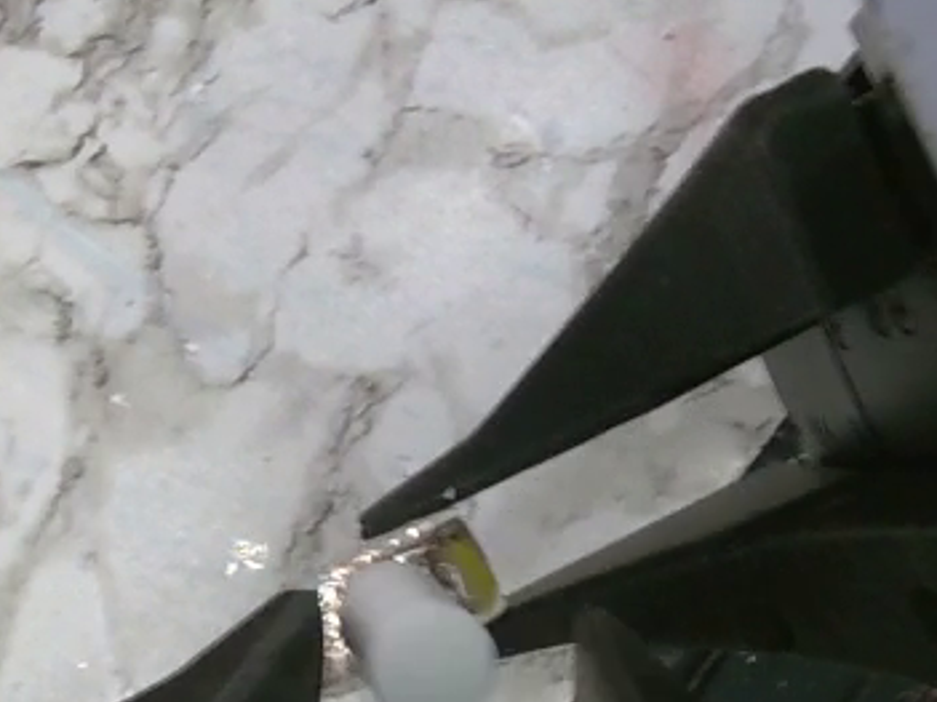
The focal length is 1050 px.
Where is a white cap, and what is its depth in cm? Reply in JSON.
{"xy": [428, 655], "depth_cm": 14.7}
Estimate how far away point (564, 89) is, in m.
0.343
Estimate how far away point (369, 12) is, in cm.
34.0
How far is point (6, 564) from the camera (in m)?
0.326
